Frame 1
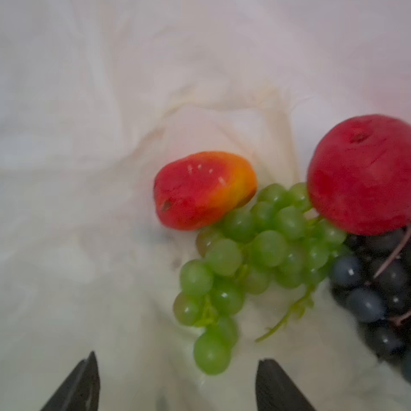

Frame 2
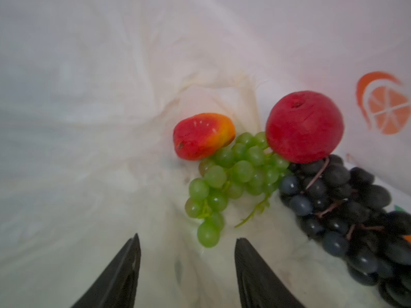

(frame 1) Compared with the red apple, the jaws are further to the left in the image.
